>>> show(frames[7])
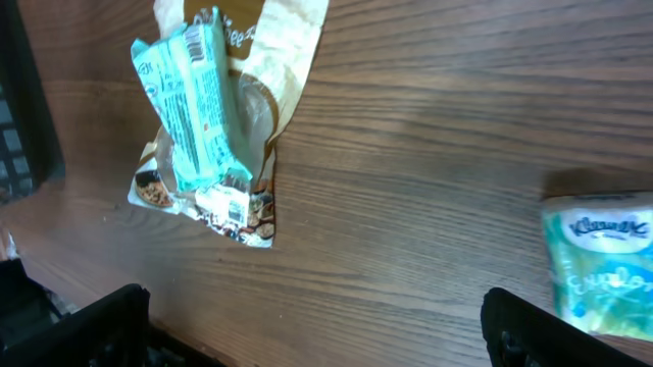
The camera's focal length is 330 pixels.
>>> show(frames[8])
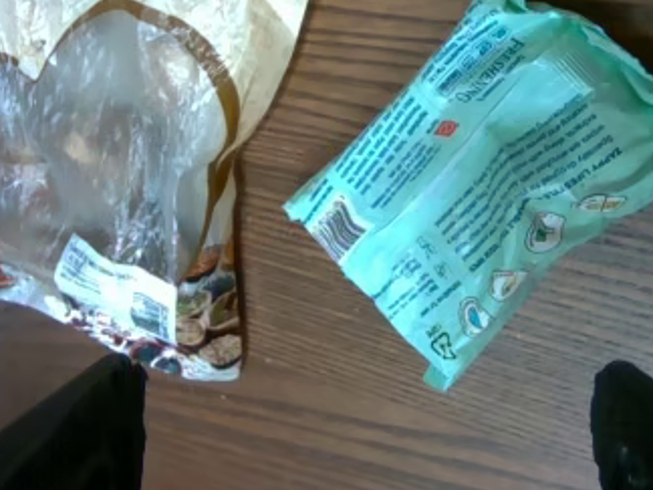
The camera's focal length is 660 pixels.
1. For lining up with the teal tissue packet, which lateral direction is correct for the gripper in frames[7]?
left
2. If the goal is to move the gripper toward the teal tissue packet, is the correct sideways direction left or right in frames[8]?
right
